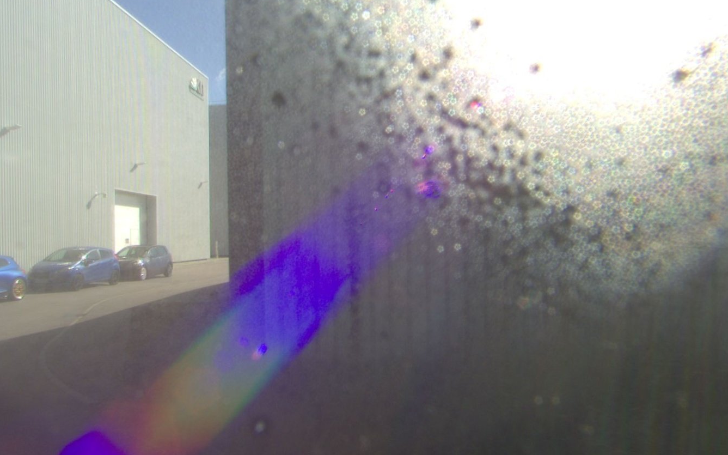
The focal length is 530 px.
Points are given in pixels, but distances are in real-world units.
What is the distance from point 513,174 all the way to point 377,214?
1329 mm

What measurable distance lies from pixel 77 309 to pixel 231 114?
1054 cm

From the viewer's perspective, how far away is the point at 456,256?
5134mm

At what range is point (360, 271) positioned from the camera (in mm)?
5168

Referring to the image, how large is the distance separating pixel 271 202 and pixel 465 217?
1890mm

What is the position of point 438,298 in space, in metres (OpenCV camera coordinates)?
(0.70, 0.65, 5.12)

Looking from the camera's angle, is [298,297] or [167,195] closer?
[298,297]

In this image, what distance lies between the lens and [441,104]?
514 centimetres

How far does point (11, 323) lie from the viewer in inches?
427

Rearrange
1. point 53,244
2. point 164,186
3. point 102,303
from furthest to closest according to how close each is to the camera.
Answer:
point 164,186 > point 53,244 > point 102,303

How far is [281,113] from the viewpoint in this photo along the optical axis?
5.25 metres

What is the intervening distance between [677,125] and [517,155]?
4.71 feet

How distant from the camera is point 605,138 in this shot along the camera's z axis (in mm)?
5041

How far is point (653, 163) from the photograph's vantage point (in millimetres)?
5058

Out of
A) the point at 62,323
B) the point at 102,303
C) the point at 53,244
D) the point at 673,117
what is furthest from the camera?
the point at 53,244

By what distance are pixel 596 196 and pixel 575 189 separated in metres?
0.20

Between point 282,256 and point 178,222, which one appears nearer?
point 282,256

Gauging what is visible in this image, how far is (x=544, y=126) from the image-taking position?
16.8 feet

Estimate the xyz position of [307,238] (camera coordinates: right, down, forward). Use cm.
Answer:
(-56, 11, 524)

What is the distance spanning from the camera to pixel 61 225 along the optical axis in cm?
2441

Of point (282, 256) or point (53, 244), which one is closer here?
point (282, 256)

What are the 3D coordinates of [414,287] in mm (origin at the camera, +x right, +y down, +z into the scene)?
(476, 556, 5167)

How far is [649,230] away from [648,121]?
96 centimetres
